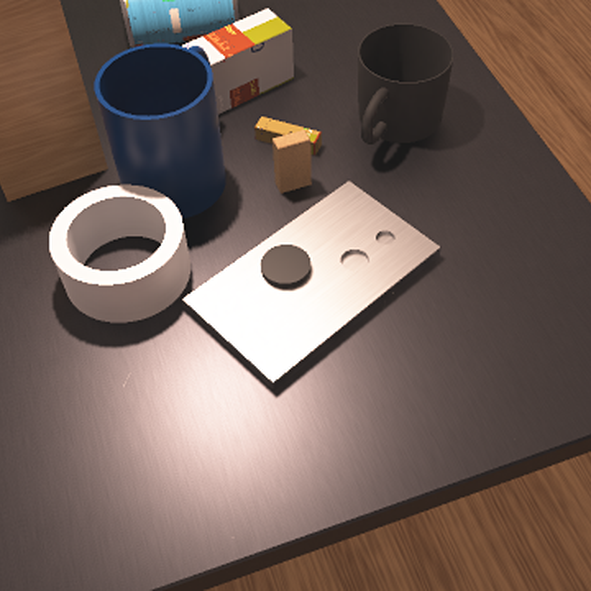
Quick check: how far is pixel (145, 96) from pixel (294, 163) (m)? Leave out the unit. 0.14
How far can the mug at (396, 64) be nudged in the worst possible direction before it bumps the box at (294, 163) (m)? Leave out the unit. 0.05
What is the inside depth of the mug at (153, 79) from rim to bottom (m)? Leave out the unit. 0.11
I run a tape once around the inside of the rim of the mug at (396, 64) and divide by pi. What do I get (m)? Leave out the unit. 0.08
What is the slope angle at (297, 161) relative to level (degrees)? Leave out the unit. 90
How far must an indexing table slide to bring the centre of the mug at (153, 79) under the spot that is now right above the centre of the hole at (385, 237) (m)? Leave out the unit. 0.20
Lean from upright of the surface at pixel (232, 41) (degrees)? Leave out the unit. 90
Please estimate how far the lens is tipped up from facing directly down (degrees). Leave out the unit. 37
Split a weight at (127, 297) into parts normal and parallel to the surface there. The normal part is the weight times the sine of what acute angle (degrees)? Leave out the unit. 0
